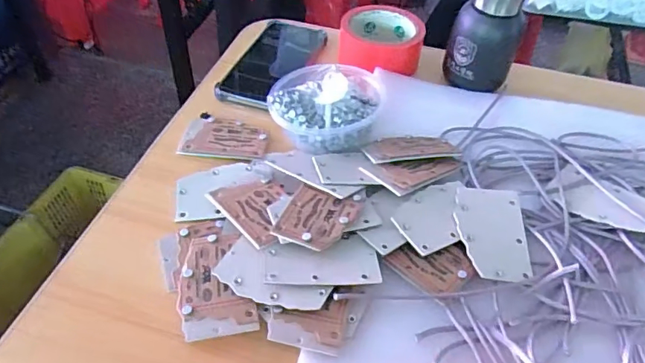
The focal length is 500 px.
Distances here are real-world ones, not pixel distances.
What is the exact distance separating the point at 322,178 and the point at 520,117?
240mm

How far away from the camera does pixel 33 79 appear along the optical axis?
5.313ft

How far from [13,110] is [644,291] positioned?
1.717 meters

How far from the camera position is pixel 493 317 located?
1.177ft

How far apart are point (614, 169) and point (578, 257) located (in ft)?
0.403

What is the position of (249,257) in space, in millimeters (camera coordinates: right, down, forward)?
(-55, 57, 375)

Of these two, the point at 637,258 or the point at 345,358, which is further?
the point at 637,258

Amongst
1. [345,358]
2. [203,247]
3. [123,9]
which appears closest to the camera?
[345,358]

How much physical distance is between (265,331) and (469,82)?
0.364 meters

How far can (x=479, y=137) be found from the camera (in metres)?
0.488

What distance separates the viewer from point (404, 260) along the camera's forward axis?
38.3 centimetres

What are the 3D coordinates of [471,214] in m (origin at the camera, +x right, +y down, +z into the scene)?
(0.121, 0.027, 0.405)

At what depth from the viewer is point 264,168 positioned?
0.454 m

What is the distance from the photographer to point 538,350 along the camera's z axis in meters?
0.340

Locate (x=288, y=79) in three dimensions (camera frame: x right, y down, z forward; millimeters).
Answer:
(-34, -101, 494)

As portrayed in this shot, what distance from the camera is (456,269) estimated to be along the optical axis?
379 millimetres

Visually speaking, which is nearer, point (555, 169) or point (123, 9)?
point (555, 169)

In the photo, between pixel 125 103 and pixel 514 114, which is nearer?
pixel 514 114

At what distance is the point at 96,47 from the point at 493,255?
1.712m

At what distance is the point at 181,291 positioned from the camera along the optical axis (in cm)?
36.4

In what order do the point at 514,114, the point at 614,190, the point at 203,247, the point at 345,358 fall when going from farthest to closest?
the point at 514,114 → the point at 614,190 → the point at 203,247 → the point at 345,358

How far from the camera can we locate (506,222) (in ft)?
1.327

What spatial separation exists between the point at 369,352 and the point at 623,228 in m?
0.240
